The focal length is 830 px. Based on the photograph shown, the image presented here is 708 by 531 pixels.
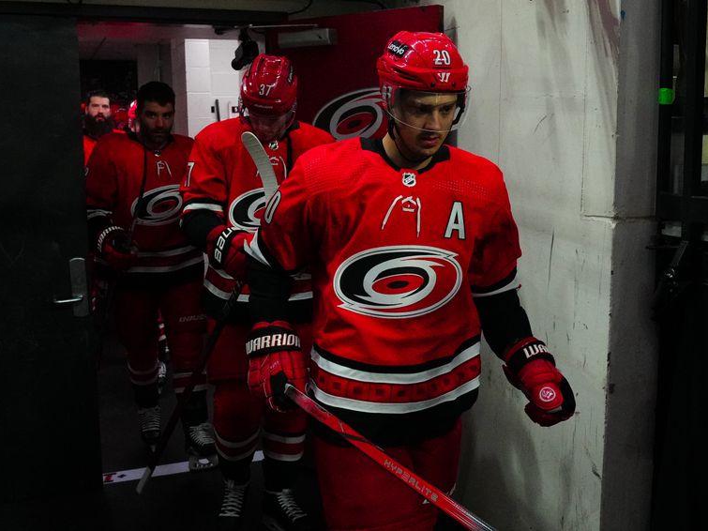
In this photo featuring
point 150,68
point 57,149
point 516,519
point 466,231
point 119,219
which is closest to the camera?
point 466,231

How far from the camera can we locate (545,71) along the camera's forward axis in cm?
236

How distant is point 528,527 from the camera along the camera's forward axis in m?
2.59

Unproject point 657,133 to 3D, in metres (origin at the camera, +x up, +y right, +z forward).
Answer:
(0.33, 0.76, 2.07)

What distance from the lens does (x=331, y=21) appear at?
10.6ft

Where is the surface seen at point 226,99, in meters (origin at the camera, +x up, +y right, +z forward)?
(1.40, -1.08, 7.01)

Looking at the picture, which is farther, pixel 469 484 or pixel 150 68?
pixel 150 68

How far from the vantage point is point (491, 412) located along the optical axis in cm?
283

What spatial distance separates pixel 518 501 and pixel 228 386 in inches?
42.4

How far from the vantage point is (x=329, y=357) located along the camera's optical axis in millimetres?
1943

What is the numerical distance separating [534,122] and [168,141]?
192cm

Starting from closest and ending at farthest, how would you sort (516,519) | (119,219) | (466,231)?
(466,231)
(516,519)
(119,219)

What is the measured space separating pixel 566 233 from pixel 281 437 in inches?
50.9

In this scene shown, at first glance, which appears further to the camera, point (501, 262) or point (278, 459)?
point (278, 459)

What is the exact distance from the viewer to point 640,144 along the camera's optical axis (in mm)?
2068

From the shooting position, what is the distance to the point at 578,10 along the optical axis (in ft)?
7.09

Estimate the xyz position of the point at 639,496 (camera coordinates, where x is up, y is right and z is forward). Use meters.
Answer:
(-0.62, 0.77, 2.23)

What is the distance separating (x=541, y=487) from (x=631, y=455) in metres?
0.39

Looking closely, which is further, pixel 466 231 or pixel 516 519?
pixel 516 519

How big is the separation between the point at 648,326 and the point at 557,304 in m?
0.30

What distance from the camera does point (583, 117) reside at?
2174 mm

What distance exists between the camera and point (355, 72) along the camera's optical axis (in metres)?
3.26

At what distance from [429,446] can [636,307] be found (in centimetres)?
64
